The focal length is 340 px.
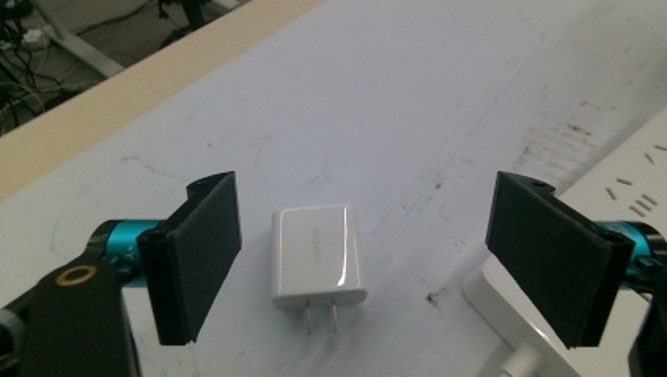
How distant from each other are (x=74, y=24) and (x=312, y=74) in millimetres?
1672

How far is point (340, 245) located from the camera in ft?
0.570

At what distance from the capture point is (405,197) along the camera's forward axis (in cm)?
22.1

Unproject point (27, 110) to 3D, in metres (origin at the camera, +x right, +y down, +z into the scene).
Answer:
(-1.027, -0.262, 1.137)

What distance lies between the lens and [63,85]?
4.046 ft

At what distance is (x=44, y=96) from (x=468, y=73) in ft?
4.800

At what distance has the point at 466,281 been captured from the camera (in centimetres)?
18.3

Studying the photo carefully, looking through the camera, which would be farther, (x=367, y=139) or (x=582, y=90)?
(x=582, y=90)

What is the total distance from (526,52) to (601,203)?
0.180 metres

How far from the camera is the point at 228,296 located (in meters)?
0.186

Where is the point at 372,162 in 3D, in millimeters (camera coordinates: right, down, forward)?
(26, -18, 237)

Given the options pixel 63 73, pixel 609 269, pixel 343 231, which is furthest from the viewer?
pixel 63 73

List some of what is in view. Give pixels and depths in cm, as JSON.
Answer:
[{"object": "pale mat", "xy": [409, 95], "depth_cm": 27.5}, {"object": "small white charger", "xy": [318, 253], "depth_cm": 17.1}]

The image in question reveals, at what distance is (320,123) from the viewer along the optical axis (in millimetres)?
258

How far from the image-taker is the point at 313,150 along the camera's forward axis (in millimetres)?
243

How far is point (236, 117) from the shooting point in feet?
0.859

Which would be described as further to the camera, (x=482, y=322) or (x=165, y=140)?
(x=165, y=140)

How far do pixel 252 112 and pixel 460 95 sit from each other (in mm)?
166
